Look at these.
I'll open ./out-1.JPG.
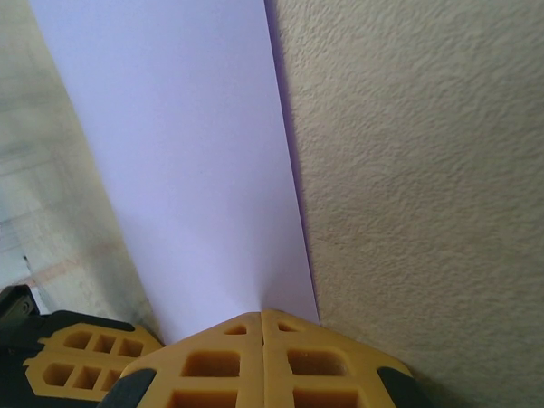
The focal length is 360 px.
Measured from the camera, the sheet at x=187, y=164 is 9.1 cm away.
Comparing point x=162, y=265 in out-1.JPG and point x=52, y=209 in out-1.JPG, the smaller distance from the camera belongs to point x=162, y=265 in out-1.JPG.
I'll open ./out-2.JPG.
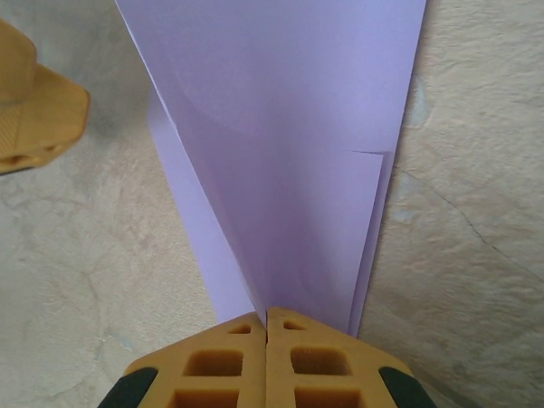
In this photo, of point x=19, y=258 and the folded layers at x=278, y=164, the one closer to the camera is the folded layers at x=278, y=164.
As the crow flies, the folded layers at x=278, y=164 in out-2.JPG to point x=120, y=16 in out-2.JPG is 12.0 cm.
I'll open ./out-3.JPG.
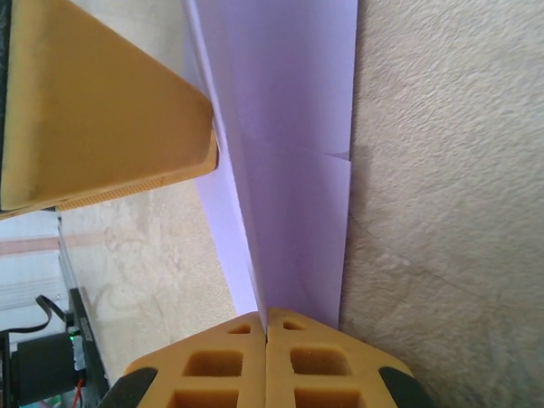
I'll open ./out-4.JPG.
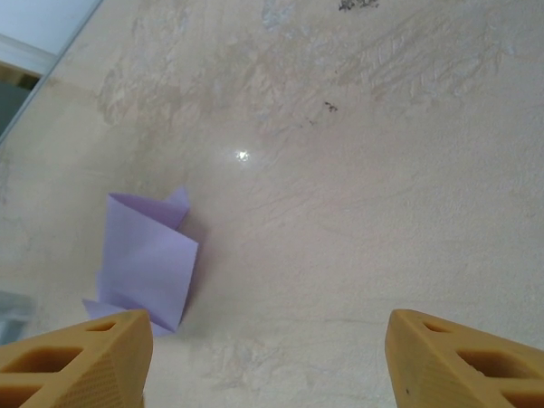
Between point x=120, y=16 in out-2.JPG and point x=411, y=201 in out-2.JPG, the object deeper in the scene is point x=120, y=16 in out-2.JPG.
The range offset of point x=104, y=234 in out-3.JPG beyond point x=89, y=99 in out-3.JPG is 24.8 cm.
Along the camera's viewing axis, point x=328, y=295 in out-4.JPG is 23.3 cm out.
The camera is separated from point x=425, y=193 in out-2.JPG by 7.8 cm.
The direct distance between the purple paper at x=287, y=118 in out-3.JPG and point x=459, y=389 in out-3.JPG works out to 6.5 cm.
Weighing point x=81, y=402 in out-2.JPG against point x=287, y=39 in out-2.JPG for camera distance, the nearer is point x=287, y=39 in out-2.JPG.
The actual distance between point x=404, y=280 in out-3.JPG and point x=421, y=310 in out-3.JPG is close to 0.6 cm.
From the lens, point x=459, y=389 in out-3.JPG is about 6.3 cm away.
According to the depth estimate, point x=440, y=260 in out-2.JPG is 7.5 cm from the camera.
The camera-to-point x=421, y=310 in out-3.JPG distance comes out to 6.8 cm.
